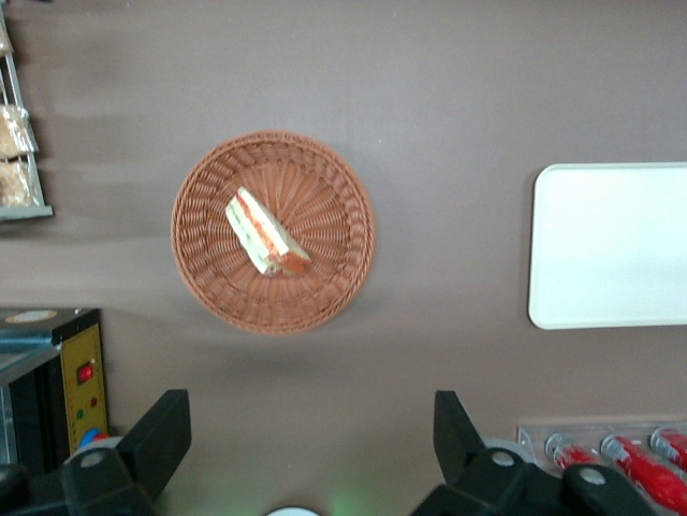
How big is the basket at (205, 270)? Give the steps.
Real size ~ 29.1 cm
Opposite edges: (200, 160), (346, 306)
Size in the image = sqrt((346 - 200)**2 + (306 - 160)**2) = 206 px
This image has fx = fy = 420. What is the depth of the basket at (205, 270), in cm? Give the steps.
Distance = focal length * real size / size in the image = 420 * 29.1 / 206 = 59.3 cm
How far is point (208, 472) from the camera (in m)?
0.704
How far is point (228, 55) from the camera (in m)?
0.607
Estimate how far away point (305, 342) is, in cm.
67.6
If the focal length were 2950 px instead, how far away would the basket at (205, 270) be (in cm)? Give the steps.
Distance = focal length * real size / size in the image = 2950 * 29.1 / 206 = 416.7 cm
